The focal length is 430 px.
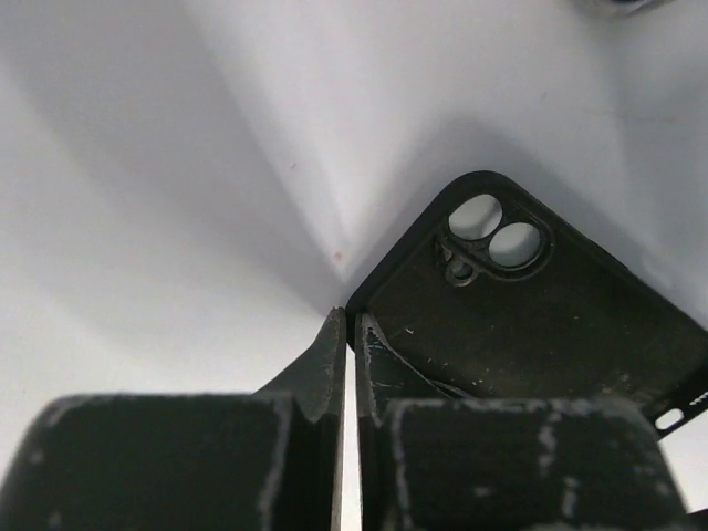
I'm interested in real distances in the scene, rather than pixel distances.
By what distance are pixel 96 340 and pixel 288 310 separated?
0.229 ft

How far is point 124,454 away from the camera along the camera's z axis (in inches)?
1.24

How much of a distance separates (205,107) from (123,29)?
2.5 cm

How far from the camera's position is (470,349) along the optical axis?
160mm

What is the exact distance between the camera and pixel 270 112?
0.118 metres

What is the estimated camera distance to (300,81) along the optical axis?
0.114 m

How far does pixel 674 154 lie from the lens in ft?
0.431

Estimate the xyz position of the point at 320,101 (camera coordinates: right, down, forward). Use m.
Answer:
(-0.010, -0.046, 0.117)

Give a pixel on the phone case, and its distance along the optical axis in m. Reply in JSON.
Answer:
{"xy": [531, 321], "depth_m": 0.156}

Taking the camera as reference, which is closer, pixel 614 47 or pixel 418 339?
pixel 614 47

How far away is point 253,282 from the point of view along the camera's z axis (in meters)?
0.145

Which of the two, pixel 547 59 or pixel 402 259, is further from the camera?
pixel 402 259

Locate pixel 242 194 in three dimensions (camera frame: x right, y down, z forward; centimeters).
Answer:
(-3.4, -2.2, 12.9)

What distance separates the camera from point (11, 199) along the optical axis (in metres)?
0.125

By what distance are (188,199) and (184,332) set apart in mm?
51

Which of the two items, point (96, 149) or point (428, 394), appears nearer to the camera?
point (428, 394)

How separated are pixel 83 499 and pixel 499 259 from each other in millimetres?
134

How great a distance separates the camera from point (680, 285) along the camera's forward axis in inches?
6.21
